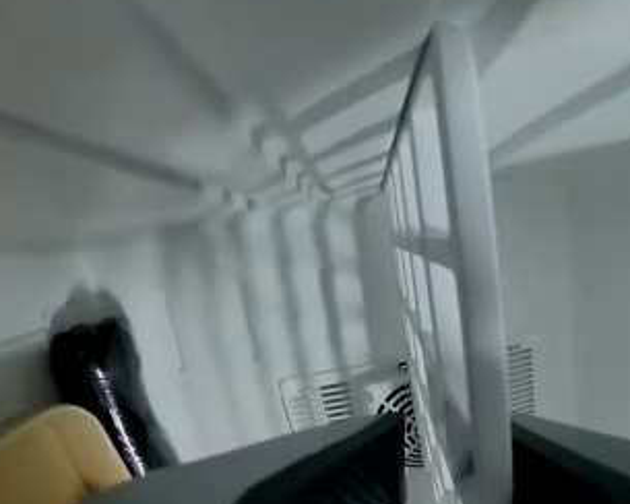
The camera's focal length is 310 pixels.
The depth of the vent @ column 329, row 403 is 0.225 m.
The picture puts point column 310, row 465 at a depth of 0.069 m.
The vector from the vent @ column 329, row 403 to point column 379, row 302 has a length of 0.087 m.
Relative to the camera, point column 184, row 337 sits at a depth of 0.231 m.
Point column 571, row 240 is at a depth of 0.176 m.
